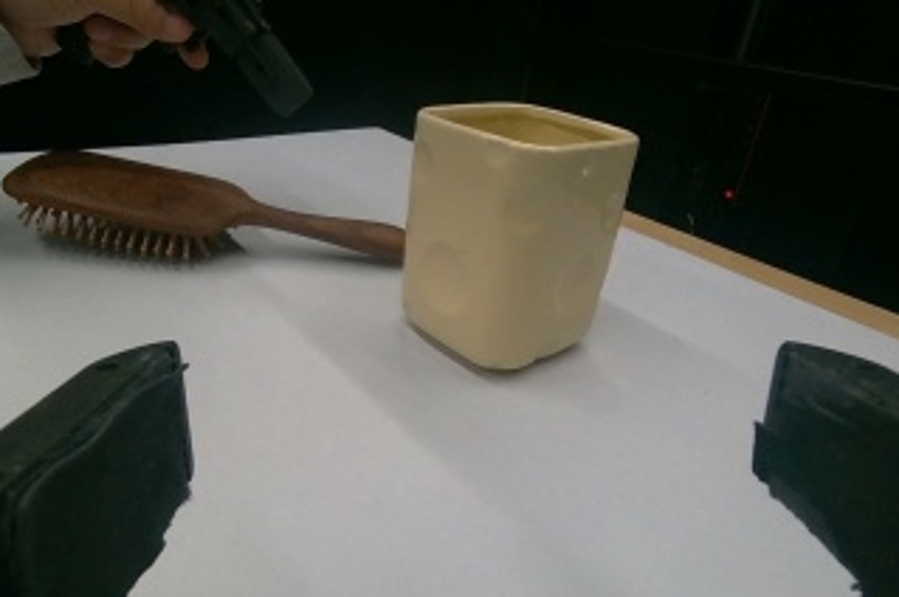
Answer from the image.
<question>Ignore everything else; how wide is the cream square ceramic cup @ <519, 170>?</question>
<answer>9.5 cm</answer>
